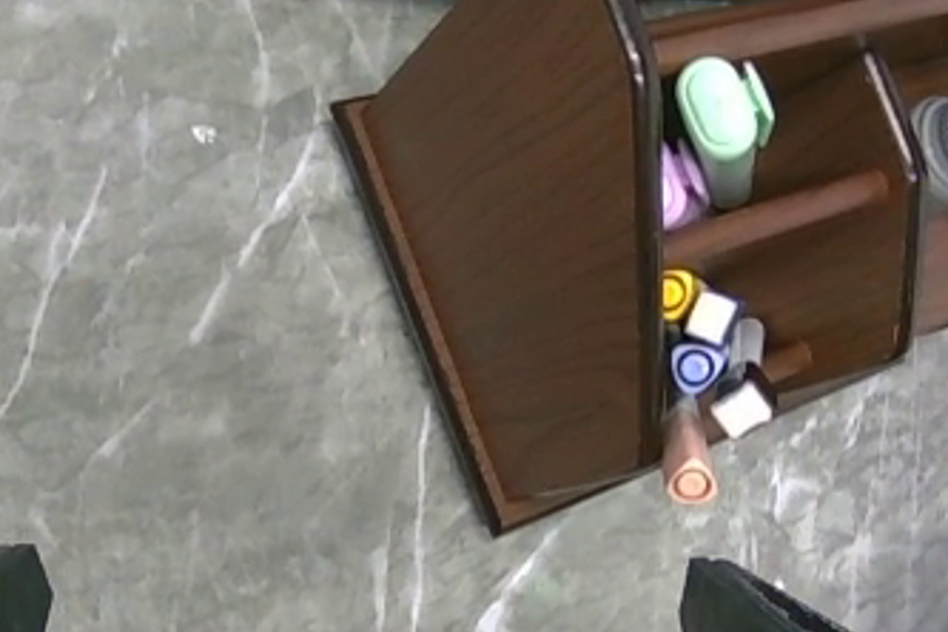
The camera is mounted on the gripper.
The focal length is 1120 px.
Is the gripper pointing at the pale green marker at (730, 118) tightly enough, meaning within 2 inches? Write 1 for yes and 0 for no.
0
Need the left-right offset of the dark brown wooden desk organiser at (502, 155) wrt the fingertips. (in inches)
right by 1.1 inches
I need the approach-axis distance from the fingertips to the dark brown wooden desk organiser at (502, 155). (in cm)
16.4 centimeters
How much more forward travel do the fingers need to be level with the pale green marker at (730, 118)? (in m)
0.133 meters
